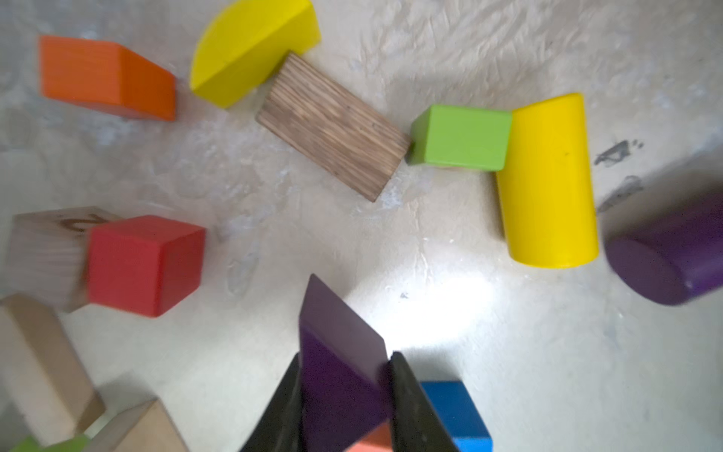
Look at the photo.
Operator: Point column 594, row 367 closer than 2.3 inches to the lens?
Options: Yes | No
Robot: No
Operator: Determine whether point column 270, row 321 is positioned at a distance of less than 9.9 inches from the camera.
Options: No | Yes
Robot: Yes
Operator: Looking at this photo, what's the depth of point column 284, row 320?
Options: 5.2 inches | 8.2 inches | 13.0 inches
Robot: 5.2 inches
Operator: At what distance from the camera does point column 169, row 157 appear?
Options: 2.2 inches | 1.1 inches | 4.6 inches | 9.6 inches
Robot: 4.6 inches
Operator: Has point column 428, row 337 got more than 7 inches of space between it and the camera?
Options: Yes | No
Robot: No
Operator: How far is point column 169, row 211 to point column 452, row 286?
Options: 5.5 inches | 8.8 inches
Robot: 5.5 inches
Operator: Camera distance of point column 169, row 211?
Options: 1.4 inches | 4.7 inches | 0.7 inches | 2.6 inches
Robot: 4.7 inches
